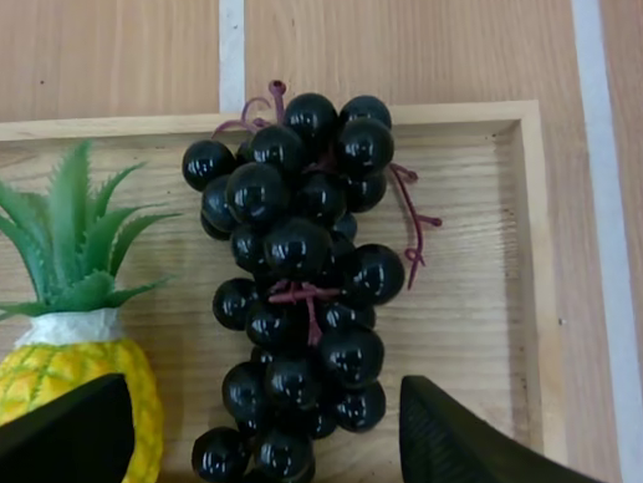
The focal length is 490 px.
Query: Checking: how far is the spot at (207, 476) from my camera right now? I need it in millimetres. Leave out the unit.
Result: 170
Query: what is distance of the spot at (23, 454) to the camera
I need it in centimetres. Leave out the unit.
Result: 7.5
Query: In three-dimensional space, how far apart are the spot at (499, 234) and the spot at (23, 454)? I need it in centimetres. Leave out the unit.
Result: 17.9
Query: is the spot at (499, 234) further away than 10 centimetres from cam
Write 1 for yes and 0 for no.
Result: 1
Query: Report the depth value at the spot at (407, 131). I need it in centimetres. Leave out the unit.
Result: 20.3
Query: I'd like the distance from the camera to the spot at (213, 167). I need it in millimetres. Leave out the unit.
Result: 181
